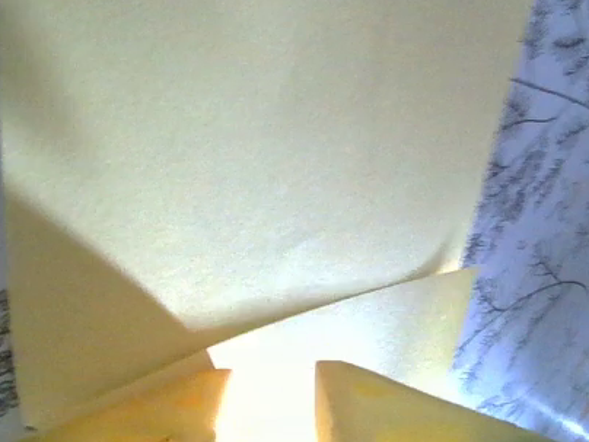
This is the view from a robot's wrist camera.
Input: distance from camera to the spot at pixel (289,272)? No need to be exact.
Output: around 10 cm
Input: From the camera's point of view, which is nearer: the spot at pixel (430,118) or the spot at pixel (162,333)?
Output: the spot at pixel (162,333)
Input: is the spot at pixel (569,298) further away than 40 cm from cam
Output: nope
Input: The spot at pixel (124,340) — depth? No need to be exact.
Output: around 8 cm
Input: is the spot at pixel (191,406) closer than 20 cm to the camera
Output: yep
